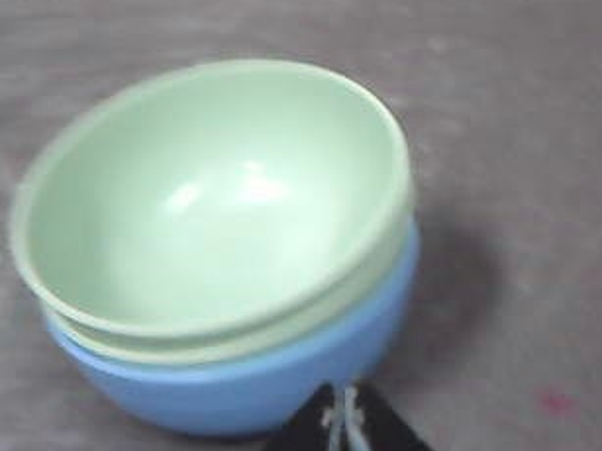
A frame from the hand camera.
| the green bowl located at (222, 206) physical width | 13 centimetres |
